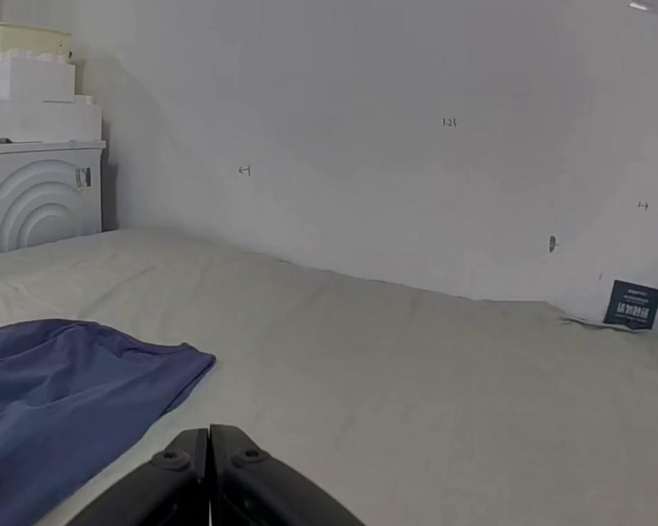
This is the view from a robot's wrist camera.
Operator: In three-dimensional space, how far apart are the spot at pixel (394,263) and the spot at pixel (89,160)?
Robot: Approx. 115.6 cm
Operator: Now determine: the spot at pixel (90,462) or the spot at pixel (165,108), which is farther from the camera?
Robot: The spot at pixel (165,108)
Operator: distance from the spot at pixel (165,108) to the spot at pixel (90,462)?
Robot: Approx. 134.3 cm
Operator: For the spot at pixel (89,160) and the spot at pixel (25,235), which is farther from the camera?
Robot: The spot at pixel (89,160)
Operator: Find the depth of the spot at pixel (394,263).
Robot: Approx. 120.2 cm
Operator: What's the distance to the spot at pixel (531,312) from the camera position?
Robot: Approx. 97.6 cm
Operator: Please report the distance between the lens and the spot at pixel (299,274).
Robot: Approx. 107.9 cm
